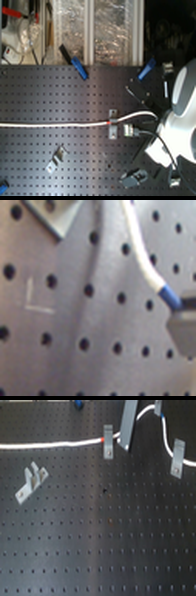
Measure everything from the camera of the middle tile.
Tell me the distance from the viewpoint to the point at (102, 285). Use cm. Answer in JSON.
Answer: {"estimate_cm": 18.2}
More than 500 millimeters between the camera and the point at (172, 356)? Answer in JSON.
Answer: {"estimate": false}
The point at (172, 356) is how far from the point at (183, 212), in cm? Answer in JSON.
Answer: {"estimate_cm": 8.9}
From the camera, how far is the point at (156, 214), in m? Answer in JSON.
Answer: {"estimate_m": 0.212}
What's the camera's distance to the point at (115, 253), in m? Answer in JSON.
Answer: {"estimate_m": 0.188}
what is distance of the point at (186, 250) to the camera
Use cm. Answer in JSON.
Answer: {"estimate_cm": 22.5}
